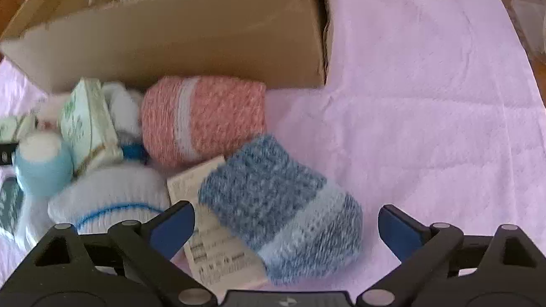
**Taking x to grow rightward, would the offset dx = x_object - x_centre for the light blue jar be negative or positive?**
Negative

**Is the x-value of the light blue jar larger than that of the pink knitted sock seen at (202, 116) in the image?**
No

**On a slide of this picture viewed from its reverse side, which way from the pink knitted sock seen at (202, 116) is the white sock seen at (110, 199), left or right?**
Right

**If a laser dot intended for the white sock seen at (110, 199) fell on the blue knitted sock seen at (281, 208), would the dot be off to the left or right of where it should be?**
Right

